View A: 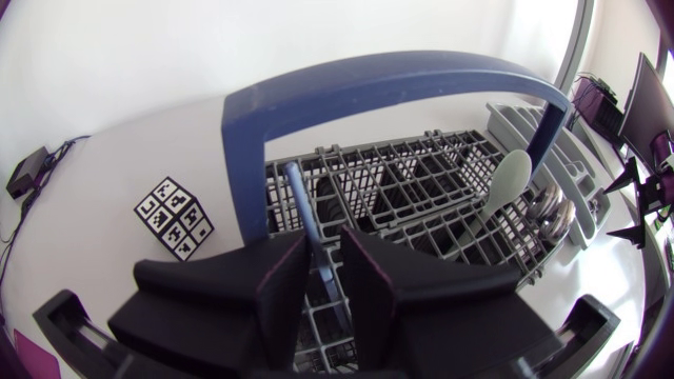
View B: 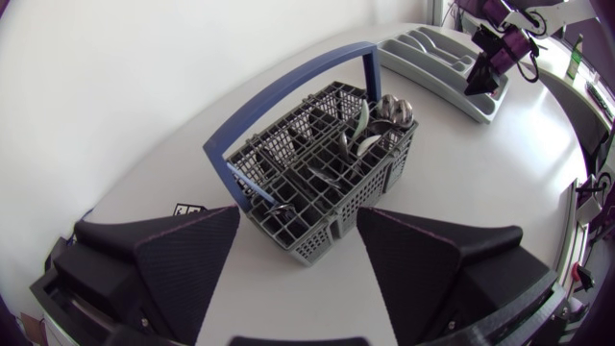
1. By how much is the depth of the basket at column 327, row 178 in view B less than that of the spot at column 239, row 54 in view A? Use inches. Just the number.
9.1
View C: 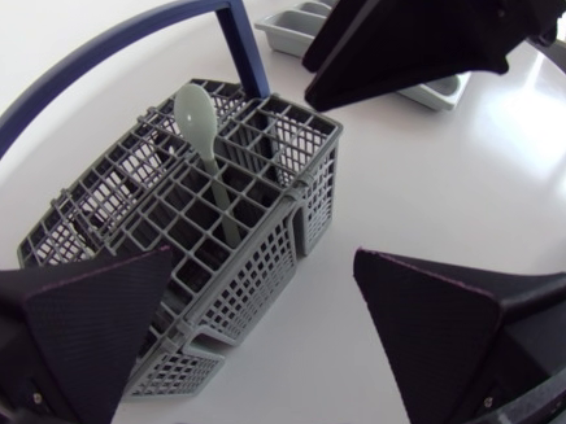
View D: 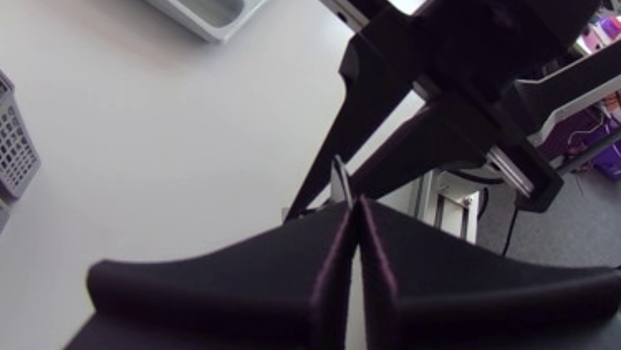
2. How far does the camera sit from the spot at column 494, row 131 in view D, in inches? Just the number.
5.6
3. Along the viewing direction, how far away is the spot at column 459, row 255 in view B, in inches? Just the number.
1.5
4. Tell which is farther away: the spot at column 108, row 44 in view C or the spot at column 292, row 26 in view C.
spot at column 292, row 26 in view C
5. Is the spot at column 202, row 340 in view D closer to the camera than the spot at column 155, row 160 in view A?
yes
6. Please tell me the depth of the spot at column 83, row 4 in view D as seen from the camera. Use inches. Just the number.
15.0
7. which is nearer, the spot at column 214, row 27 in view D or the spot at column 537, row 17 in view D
spot at column 537, row 17 in view D
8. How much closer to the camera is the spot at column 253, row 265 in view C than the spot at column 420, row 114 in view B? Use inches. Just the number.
8.8
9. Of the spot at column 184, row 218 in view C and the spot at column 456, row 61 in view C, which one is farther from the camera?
spot at column 184, row 218 in view C
